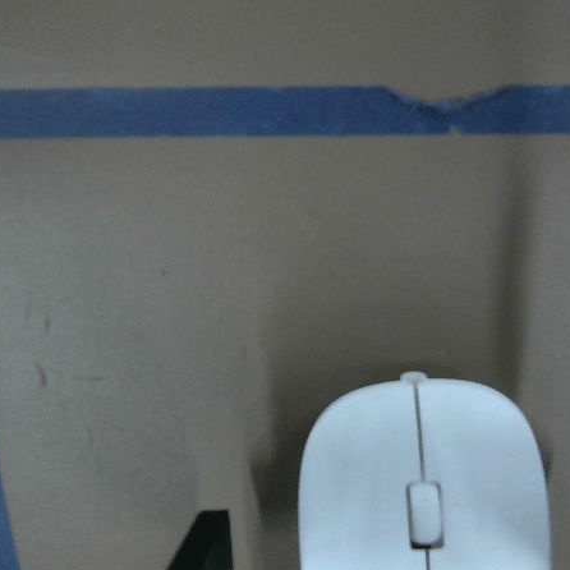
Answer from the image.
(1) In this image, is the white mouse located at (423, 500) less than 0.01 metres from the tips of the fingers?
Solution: Nope.
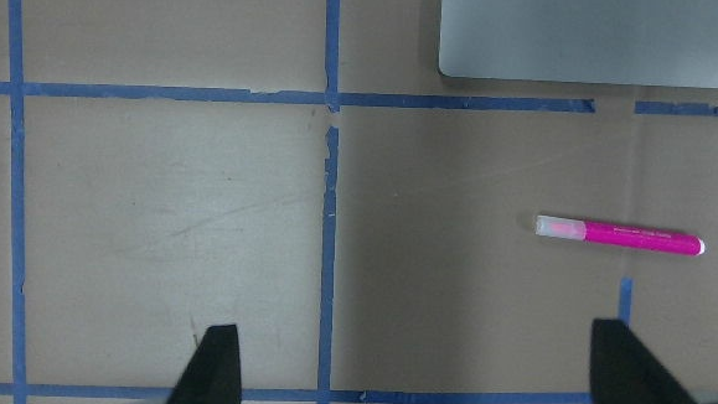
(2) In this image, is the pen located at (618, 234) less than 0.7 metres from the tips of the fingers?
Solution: Yep.
